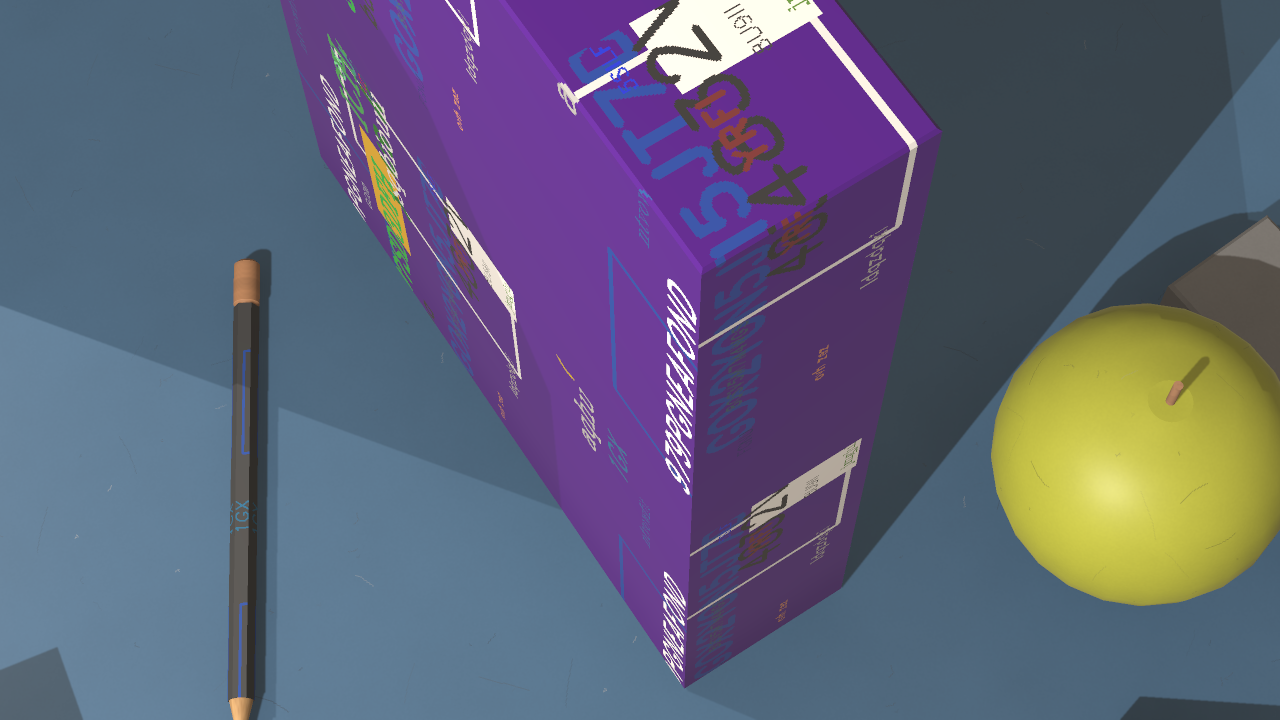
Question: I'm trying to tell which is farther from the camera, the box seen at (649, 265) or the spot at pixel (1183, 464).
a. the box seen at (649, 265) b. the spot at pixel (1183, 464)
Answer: b. the spot at pixel (1183, 464)

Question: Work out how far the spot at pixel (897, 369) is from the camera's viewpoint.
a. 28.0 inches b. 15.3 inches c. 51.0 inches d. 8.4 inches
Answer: a. 28.0 inches

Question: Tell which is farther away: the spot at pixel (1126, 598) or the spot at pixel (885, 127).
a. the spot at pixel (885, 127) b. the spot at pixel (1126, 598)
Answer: b. the spot at pixel (1126, 598)

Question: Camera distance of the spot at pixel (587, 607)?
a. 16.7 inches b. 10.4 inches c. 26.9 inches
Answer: c. 26.9 inches

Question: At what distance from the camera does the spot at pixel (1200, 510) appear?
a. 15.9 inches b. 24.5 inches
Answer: b. 24.5 inches

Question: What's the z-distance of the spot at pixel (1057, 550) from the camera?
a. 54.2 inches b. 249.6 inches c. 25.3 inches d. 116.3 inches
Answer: c. 25.3 inches

